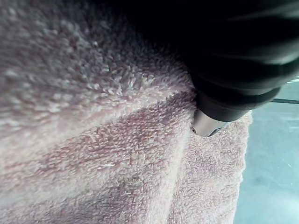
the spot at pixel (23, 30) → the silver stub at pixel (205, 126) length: 9.1 centimeters
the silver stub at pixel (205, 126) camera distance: 8.5 centimeters
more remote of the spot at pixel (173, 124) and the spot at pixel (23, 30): The spot at pixel (173, 124)
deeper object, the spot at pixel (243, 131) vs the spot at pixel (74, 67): The spot at pixel (243, 131)
